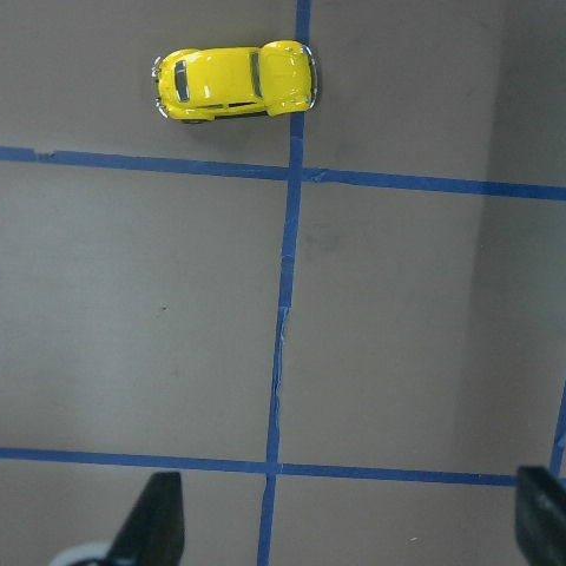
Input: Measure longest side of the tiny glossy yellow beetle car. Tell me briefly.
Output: Around 0.114 metres long.
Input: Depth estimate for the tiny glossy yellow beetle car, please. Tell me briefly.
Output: 0.362 metres from the camera.
